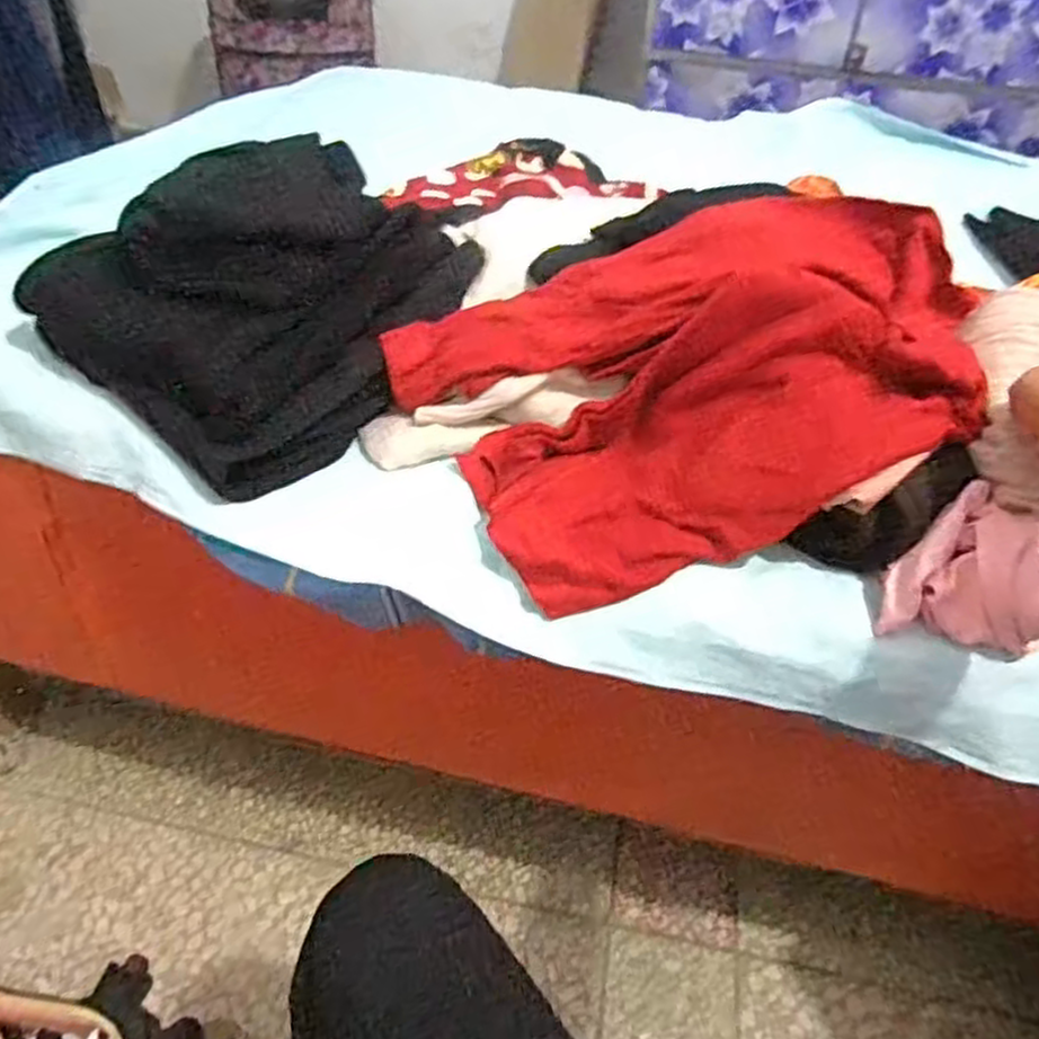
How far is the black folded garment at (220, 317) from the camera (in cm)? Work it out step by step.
Opposite edges: (134, 197), (384, 412)
Real span ≈ 28.0 cm
Span in the image = √((384 − 134)² + (412 − 197)²) = 330 px
Focal length ≈ 830 px
Depth = focal length × real span ÷ span in the image = 830 × 28.0 ÷ 330 = 70.4 cm
